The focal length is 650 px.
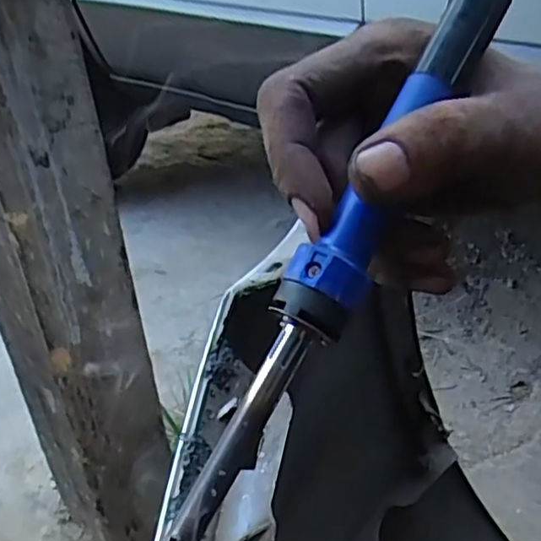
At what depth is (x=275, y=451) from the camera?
0.237 metres

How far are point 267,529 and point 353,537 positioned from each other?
0.315 m

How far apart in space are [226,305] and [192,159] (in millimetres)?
1737

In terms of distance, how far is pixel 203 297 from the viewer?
1.141m

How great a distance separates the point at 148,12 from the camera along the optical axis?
115.8cm

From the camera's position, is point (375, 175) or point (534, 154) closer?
point (375, 175)

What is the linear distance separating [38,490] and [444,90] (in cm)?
69.9

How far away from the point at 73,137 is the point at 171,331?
57.1 centimetres

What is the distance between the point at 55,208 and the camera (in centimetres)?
52.9

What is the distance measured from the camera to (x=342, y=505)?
49.3 cm

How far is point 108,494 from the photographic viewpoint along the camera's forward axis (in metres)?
0.635

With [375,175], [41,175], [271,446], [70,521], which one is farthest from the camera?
[70,521]

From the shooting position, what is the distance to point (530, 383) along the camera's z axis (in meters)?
0.970

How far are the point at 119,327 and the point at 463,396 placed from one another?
1.850 feet

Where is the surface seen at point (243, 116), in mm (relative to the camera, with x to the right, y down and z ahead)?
(-43, -246, 1195)

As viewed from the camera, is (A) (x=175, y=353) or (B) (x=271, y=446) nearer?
(B) (x=271, y=446)

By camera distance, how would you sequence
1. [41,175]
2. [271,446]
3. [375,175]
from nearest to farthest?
[375,175] → [271,446] → [41,175]

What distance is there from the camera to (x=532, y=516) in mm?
717

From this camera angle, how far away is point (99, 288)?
1.885 feet

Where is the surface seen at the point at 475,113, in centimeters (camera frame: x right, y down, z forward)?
(6.4, -4.6, 21.5)

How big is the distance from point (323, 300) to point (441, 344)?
3.001 ft

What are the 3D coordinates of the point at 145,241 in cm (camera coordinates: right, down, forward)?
(-25.5, -4.5, 139.9)
